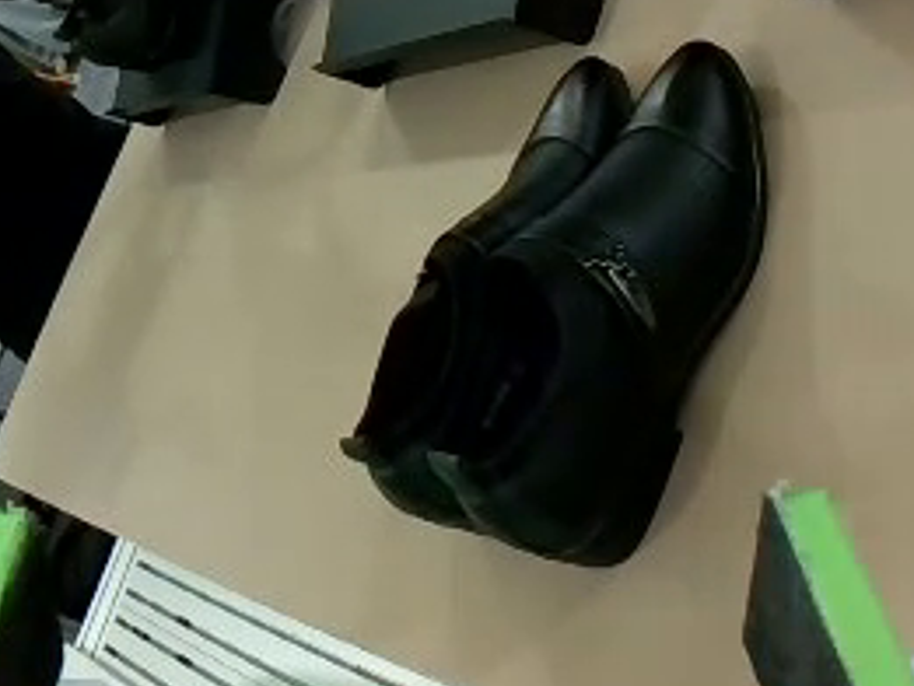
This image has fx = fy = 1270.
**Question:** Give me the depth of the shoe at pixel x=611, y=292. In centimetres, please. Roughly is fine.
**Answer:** 55

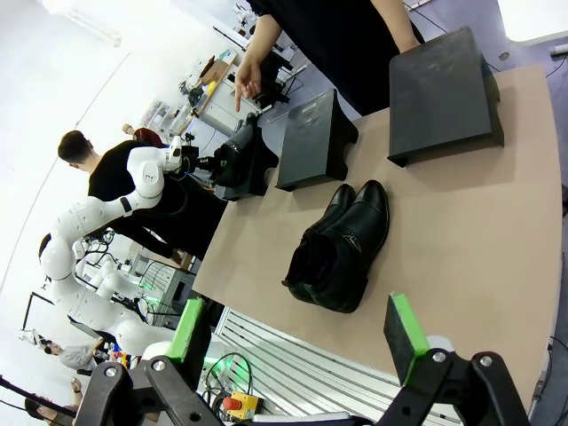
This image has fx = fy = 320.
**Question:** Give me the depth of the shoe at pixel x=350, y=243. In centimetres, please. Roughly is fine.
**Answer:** 55

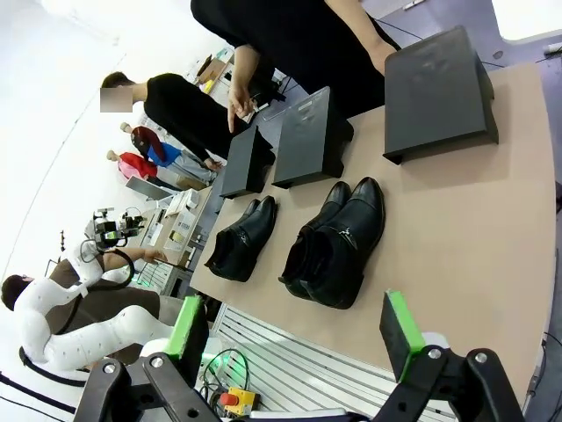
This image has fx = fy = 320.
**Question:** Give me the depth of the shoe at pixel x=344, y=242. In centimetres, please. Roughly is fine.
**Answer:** 55

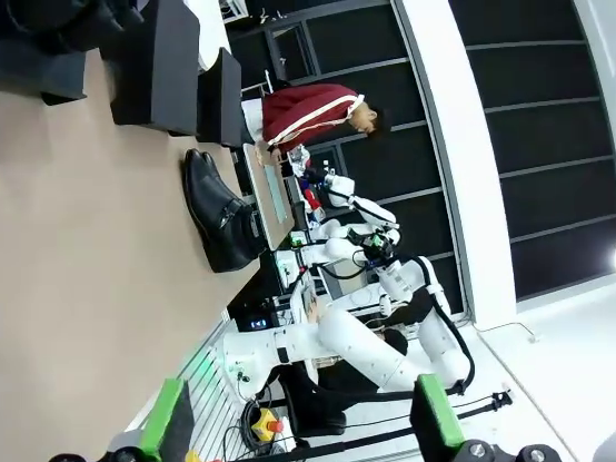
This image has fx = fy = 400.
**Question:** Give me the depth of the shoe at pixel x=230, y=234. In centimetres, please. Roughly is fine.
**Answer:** 81

